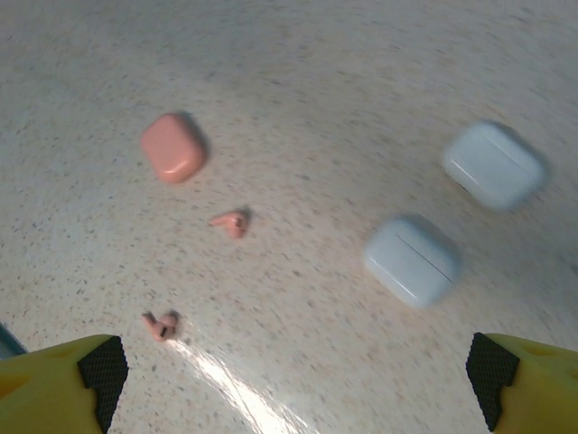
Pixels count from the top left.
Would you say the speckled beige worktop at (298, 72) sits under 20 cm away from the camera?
no

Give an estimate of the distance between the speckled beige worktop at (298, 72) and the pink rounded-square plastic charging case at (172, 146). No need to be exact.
12 cm

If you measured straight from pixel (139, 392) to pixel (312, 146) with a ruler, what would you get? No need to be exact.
24 cm

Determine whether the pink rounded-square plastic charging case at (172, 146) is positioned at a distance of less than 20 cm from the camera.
no

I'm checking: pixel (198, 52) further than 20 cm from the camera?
yes

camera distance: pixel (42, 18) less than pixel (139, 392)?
no

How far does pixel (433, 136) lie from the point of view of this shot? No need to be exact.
26 cm

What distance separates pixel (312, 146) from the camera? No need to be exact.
28 cm

